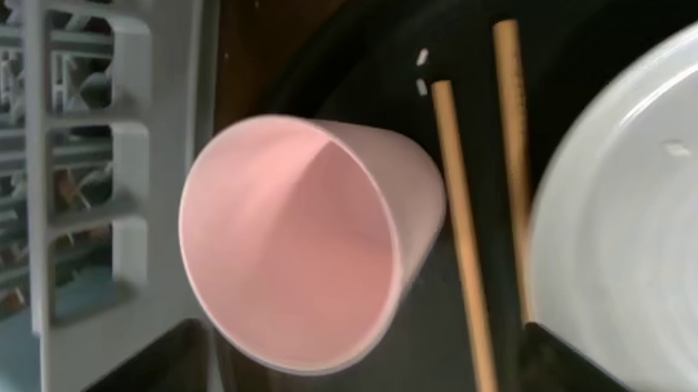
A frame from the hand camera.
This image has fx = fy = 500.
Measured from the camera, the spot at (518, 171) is 190 mm away.
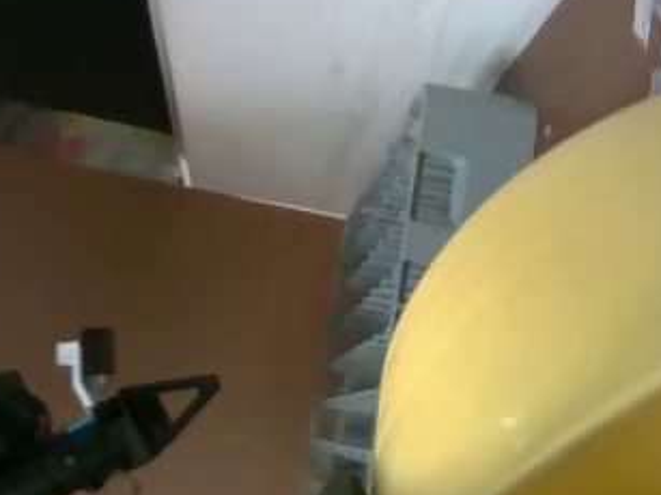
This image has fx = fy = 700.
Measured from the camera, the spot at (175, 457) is 1145 mm away.
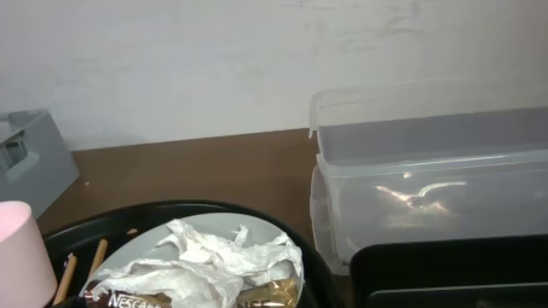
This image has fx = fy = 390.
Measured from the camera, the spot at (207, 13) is 559 mm away.
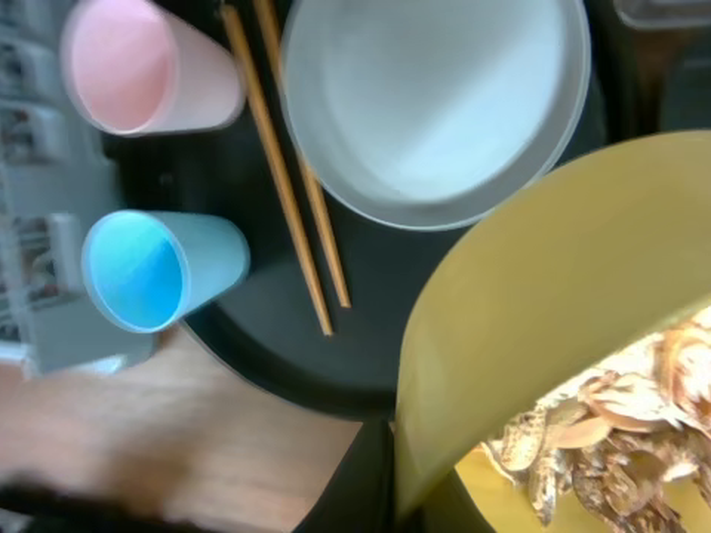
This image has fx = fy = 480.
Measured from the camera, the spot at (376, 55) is 311 mm away.
